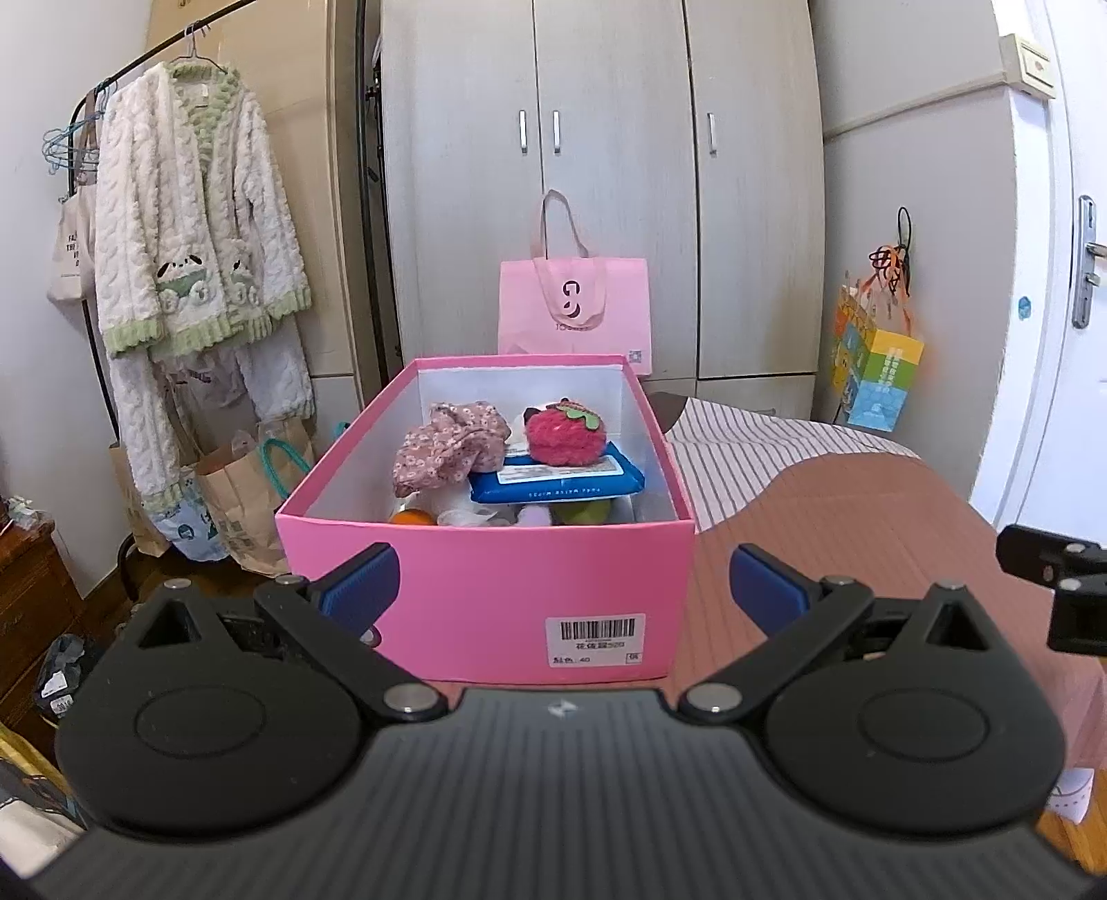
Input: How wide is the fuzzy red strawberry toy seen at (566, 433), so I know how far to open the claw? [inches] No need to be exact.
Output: Close to 2in.
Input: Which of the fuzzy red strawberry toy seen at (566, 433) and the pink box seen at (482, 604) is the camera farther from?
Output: The fuzzy red strawberry toy, it's more distant.
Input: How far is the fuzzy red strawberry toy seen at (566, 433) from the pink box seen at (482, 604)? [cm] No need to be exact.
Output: About 16cm apart.
